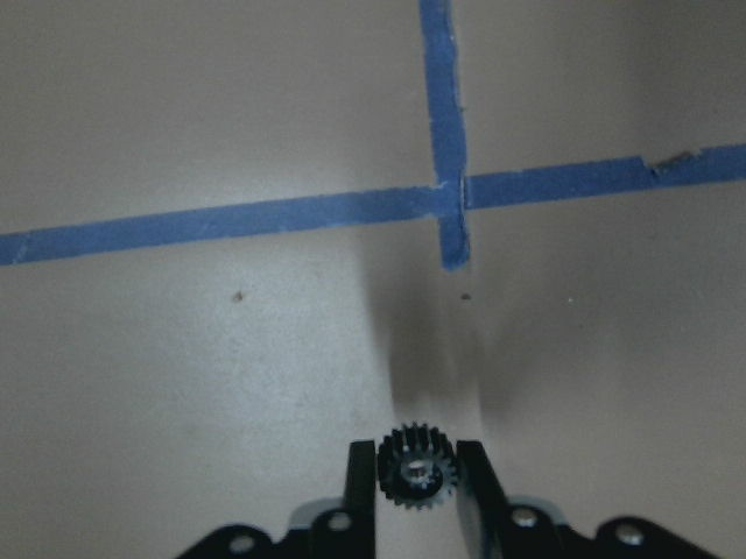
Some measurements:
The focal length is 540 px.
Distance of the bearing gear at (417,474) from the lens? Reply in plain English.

It's 14.6 cm away.

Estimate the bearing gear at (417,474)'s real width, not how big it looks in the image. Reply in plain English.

2.1 cm

